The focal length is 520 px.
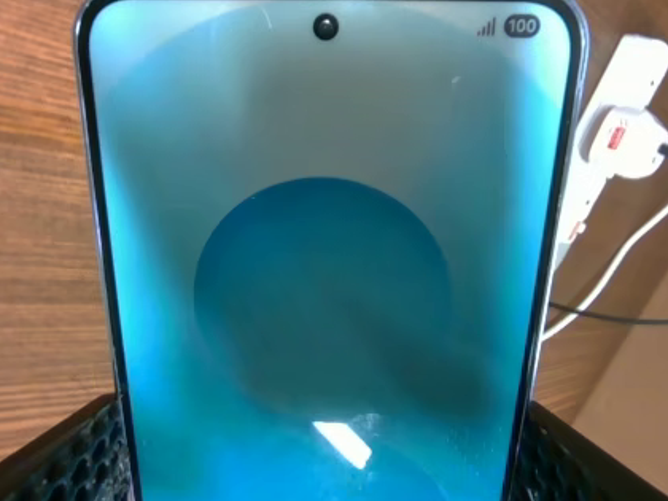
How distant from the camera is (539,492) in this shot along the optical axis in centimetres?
8.2

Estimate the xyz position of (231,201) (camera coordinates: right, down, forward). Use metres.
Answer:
(-0.016, -0.008, 0.078)

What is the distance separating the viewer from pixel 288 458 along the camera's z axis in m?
0.094

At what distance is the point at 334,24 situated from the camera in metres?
0.070

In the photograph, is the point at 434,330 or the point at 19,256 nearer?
the point at 434,330

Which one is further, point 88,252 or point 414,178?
point 88,252

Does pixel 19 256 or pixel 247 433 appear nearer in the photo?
pixel 247 433

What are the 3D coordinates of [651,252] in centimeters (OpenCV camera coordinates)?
(40.6, 0.2, 66.5)

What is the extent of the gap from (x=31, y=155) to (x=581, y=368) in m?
0.718

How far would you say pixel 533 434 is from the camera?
85 mm

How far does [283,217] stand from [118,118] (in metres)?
0.028

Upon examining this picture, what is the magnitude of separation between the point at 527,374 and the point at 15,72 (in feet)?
0.680

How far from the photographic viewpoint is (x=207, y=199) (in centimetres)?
7.8

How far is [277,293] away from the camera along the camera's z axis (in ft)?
0.273

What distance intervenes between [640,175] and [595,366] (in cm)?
42.7

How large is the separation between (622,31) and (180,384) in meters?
0.455

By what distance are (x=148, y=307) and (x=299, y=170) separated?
34 mm

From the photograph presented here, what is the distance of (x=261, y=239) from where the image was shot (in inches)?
3.16

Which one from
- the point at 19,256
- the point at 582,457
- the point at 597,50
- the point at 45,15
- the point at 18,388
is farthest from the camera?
the point at 597,50

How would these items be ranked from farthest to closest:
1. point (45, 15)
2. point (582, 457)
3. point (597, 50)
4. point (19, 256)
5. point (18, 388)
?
1. point (597, 50)
2. point (18, 388)
3. point (19, 256)
4. point (45, 15)
5. point (582, 457)

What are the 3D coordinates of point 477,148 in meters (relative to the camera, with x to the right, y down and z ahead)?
(0.021, -0.015, 0.075)

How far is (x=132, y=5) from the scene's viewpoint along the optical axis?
0.229 feet

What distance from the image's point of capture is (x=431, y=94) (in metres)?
0.073
